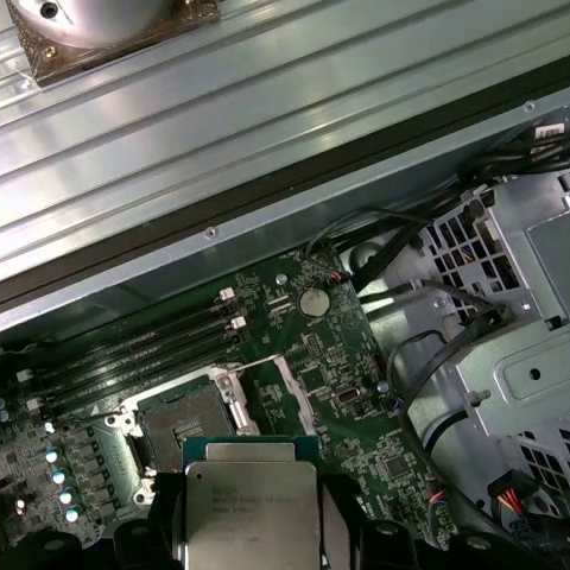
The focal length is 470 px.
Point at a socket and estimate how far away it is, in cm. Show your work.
Location: (184, 422)
Endpoints: (149, 445), (226, 412)
Apparent span = √((226 - 149)² + (445 - 412)²) = 84 px
Actual span ≈ 5.7 cm
Distance from the camera = focal length · actual span / apparent span = 470 · 5.7 / 84 = 31.9 cm
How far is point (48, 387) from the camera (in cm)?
32.5
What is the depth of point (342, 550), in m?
0.116
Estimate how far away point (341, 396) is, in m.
0.311
